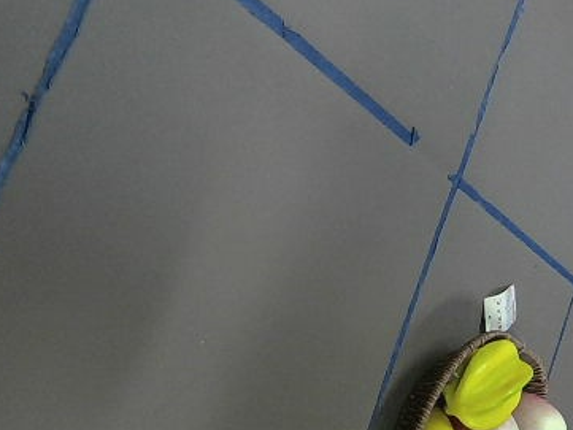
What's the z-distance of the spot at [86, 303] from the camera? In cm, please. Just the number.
38.9

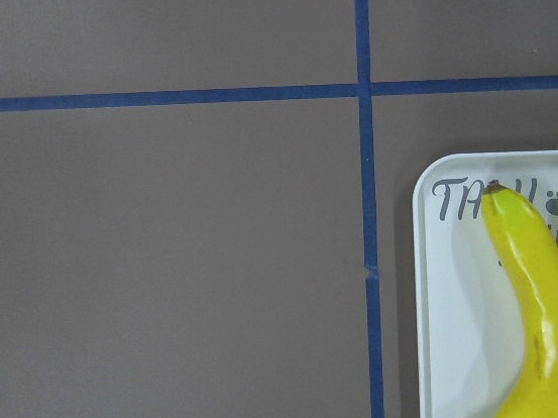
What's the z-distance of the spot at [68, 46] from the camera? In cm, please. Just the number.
35.1

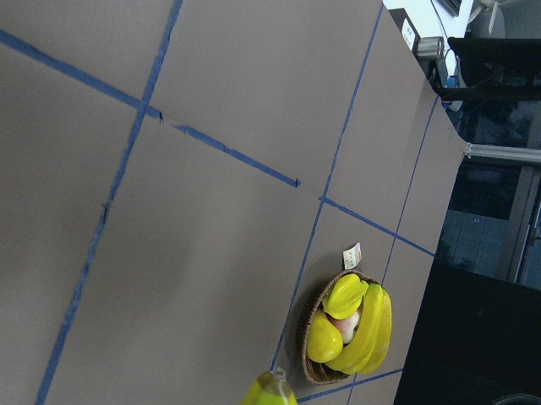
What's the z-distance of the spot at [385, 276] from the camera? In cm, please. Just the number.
102.0

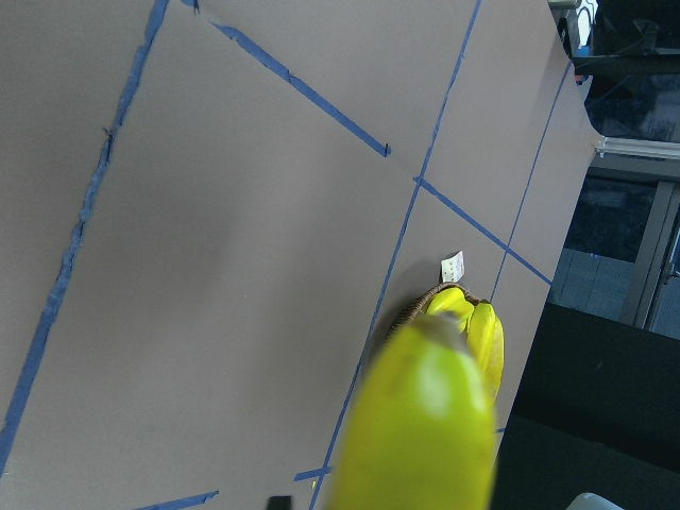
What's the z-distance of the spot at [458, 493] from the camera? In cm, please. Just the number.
12.7

